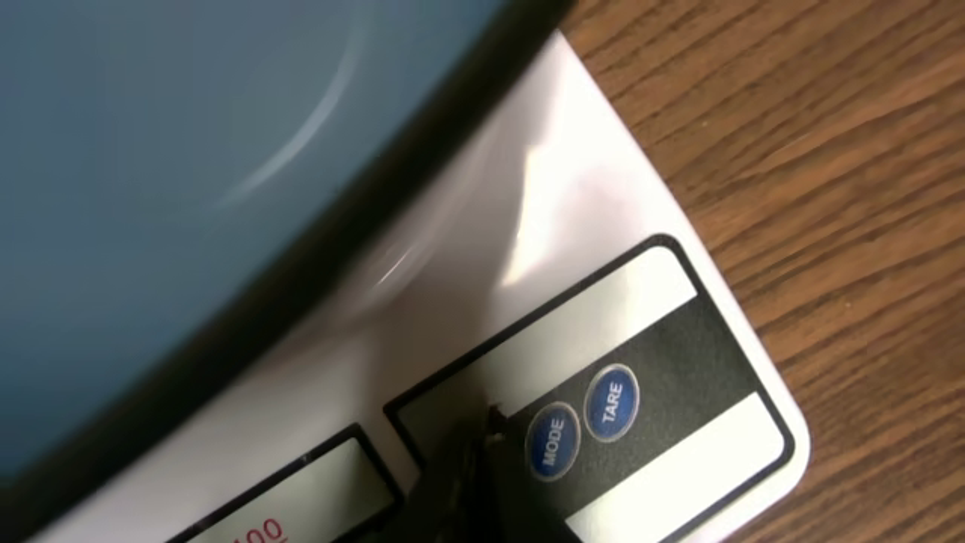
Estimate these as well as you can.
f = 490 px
How far away from the viewer does the TARE button near (611, 404) sit? A rough figure will do. 0.10 m
What gripper opening do I need for the TARE button near (611, 404)? A rough figure will do. 0.01 m
Set the gripper width for the round blue MODE button near (554, 427): how wide is it? A rough figure will do. 0.01 m
Can you measure the TARE button near (611, 404) to the scale near (558, 317)? A rough figure will do. 0.02 m
